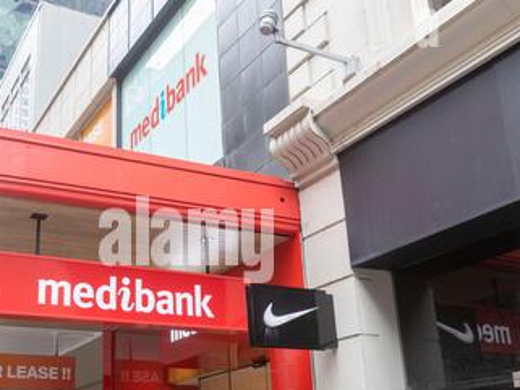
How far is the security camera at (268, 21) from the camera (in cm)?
614.1
